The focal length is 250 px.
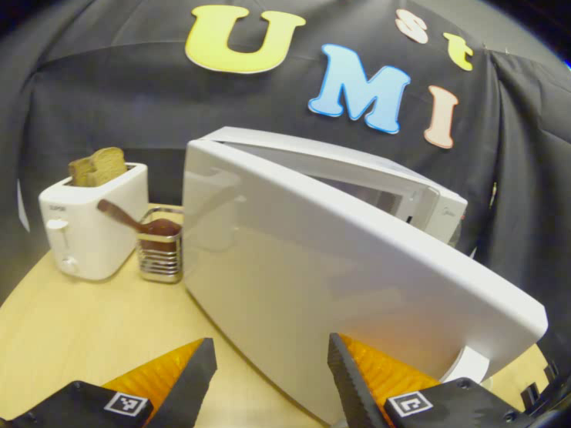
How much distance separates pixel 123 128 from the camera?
0.533m

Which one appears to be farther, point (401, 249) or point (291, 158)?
point (291, 158)

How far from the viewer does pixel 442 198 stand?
0.327 m

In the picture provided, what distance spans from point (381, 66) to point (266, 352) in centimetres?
98.8

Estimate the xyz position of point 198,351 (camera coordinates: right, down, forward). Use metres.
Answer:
(-0.050, 0.090, 0.115)

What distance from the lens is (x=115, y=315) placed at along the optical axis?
26.6 cm

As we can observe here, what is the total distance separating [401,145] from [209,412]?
3.306 feet

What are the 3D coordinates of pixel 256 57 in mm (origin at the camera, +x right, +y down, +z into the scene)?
(-73, -528, 581)

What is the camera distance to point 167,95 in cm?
54.6

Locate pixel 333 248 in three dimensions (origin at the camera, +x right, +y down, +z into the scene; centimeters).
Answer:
(3.0, 2.3, 14.8)

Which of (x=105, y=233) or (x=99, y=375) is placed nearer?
(x=99, y=375)

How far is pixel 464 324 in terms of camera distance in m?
0.091

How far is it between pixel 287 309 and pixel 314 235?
8.0cm

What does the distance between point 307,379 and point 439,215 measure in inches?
12.97

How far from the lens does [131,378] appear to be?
0.243 ft

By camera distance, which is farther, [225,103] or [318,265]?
[225,103]

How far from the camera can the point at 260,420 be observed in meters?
0.181

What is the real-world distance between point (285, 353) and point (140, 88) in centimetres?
74.1

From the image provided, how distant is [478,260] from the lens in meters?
0.932

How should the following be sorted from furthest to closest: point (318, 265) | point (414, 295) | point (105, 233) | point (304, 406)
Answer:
1. point (105, 233)
2. point (304, 406)
3. point (318, 265)
4. point (414, 295)

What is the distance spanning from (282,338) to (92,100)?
2.527 ft

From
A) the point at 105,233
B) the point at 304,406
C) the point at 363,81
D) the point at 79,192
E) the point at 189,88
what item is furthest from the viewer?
the point at 363,81

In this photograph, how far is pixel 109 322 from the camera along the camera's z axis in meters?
0.250
